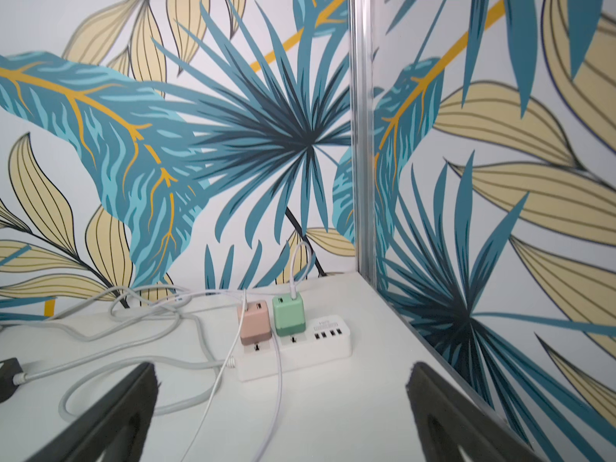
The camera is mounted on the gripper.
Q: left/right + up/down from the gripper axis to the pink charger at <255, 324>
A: 3.6 centimetres left, 17.1 centimetres down.
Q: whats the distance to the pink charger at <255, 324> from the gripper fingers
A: 25.8 centimetres.
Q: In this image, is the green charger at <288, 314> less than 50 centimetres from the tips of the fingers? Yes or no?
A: Yes.
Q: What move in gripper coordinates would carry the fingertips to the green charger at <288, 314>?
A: 0.7 centimetres right, 16.6 centimetres down, 20.1 centimetres forward.
